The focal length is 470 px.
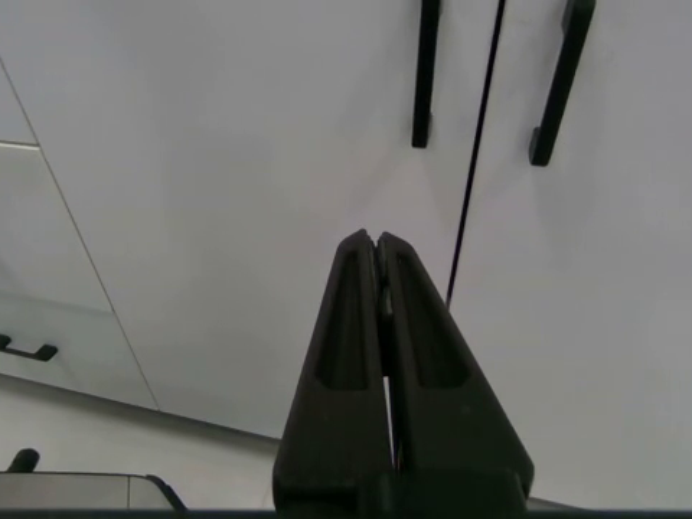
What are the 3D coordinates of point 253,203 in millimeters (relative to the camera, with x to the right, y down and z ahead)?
(-78, -46, 395)

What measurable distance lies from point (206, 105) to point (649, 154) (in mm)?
301

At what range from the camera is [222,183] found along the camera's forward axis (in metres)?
0.391

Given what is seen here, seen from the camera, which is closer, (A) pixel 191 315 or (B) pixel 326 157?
(B) pixel 326 157

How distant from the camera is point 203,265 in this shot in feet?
1.506

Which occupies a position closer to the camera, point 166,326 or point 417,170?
point 417,170

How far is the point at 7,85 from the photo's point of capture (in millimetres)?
386

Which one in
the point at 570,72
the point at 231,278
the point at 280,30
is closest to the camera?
the point at 570,72

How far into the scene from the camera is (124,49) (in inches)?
13.31

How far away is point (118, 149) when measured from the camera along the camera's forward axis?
396mm

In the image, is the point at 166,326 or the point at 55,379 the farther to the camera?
the point at 55,379

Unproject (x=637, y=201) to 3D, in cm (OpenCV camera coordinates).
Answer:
(19.3, -3.9, 31.1)

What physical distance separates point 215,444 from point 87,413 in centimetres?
23.8

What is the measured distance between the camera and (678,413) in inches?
16.46

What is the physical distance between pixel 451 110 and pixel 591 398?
11.96 inches

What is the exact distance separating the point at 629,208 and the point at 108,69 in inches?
15.20

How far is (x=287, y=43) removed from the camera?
30.6 centimetres

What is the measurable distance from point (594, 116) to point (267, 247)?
0.890 ft

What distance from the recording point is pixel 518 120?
0.979 feet

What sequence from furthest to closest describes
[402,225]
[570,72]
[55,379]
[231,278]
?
[55,379] → [231,278] → [402,225] → [570,72]

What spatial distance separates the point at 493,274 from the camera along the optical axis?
376 mm

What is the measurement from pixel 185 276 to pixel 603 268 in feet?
1.232

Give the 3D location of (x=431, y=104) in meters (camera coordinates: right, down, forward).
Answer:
(0.055, -0.100, 0.303)
